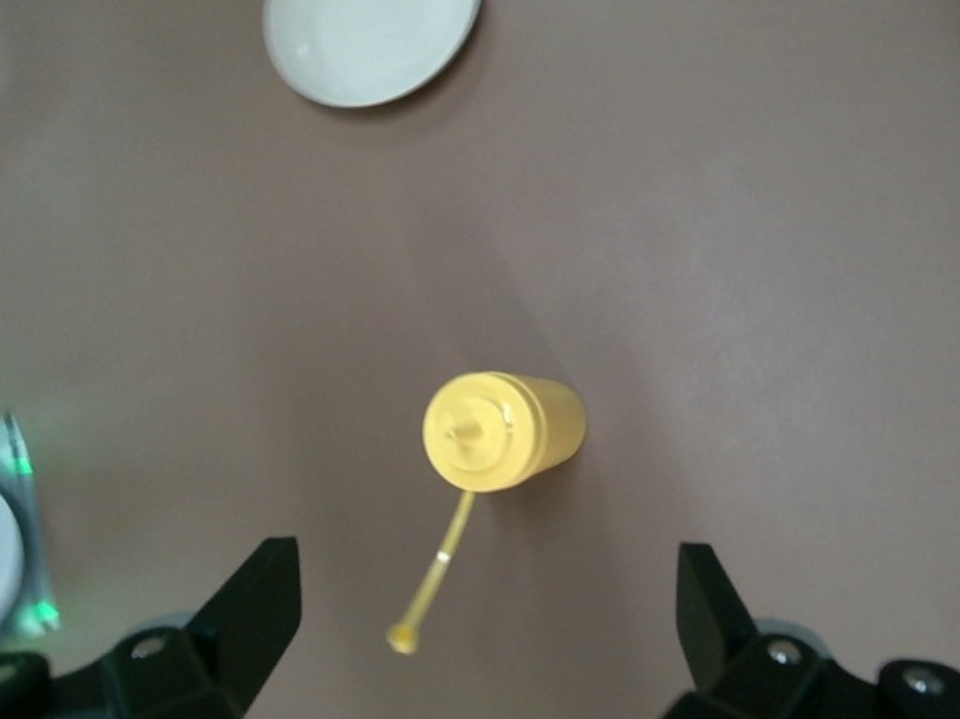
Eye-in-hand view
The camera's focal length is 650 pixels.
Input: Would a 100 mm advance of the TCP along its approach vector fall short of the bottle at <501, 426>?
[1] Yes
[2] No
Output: 1
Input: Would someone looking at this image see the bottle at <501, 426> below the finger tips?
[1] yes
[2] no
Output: 2
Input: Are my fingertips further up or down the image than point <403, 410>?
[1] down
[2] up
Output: 1
